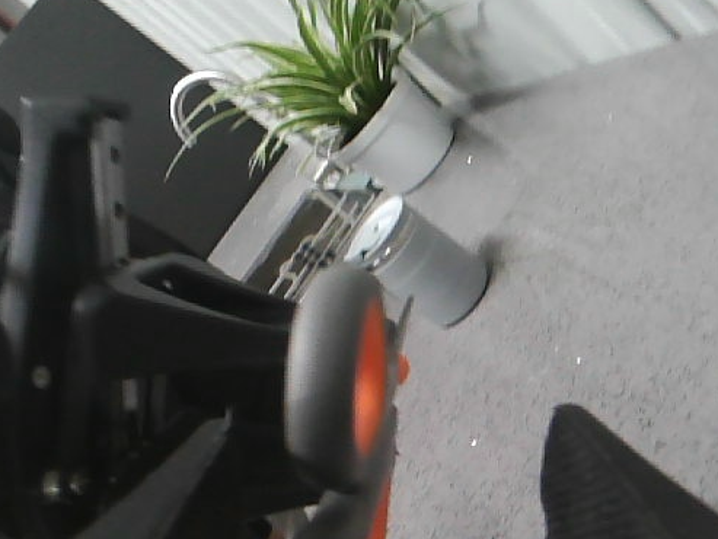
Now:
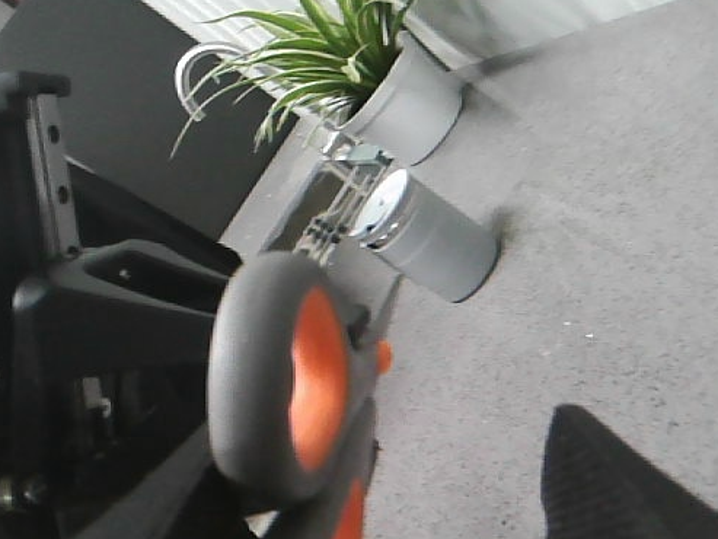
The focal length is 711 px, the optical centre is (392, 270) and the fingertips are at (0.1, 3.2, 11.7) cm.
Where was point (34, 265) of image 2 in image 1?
[91, 273]
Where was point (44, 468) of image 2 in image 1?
[89, 462]
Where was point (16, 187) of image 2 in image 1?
[76, 201]
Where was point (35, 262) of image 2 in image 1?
[91, 270]
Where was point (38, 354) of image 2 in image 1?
[99, 354]
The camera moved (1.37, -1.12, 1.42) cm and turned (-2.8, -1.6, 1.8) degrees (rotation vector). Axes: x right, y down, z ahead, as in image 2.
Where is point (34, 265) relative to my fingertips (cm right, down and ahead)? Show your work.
In image 1: (91, 273)
Lens distortion: small
Without the rotation = (91, 273) rotated by (2.8, 1.6, -1.8) degrees = (114, 247)
Parallax in x = 114 - 34 = 80 px
Pixels from centre = 114 - 392 = -278 px
Depth = (focal length × move right - pixels from centre × move ahead) / parallax = (711 × 1.37 - (-278) × 1.42) / 80 = (974.07 - (-394.76)) / 80 = 1368.83 / 80 = 17.1 cm
Right of the camera = (x - centre x) × depth / focal length = (34 - 392) × 17.1 / 711 = -8.6 cm
Down from the camera = (y - centre y) × depth / focal length = (265 - 270) × 17.1 / 711 = -0.1 cm
Offset = (right, down, depth) - fingertips = (-8.6, -0.1, 17.1) - (0.1, 3.2, 11.7) = (-8.7, -3.3, 5.4) cm
Between the fingers? no
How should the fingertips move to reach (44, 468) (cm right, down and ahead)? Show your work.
In image 1: (89, 462)
Lens distortion: small
Without the rotation = (89, 462) rotated by (2.8, 1.6, -1.8) degrees = (121, 432)
Parallax in x = 121 - 44 = 77 px
Pixels from centre = 121 - 392 = -271 px
Depth = (focal length × move right - pixels from centre × move ahead) / parallax = (711 × 1.37 - (-271) × 1.42) / 77 = (974.07 - (-384.82)) / 77 = 1358.89 / 77 = 17.6 cm
Right of the camera = (x - centre x) × depth / focal length = (44 - 392) × 17.6 / 711 = -8.6 cm
Down from the camera = (y - centre y) × depth / focal length = (468 - 270) × 17.6 / 711 = 4.9 cm
Offset = (right, down, depth) - fingertips = (-8.6, 4.9, 17.6) - (0.1, 3.2, 11.7) = (-8.7, 1.7, 5.9) cm
Between the fingers? no
